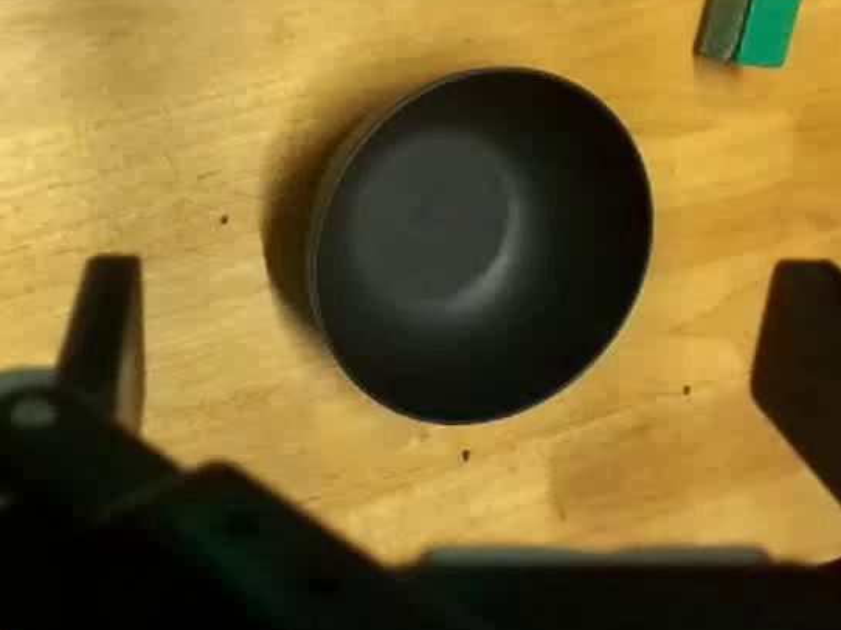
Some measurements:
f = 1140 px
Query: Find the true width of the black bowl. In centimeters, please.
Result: 17 centimetres.
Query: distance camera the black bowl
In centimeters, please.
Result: 57 centimetres.
